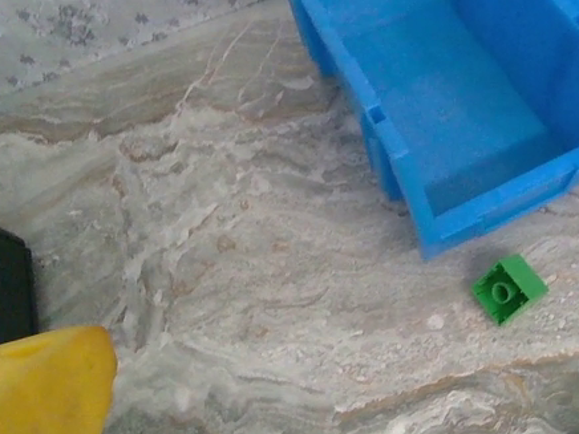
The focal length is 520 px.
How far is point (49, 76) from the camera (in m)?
0.52
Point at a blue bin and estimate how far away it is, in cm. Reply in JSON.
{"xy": [530, 23], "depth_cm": 36.8}
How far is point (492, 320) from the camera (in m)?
0.35
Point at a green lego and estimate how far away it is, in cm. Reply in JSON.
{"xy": [511, 286], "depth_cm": 33.7}
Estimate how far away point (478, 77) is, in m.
0.44
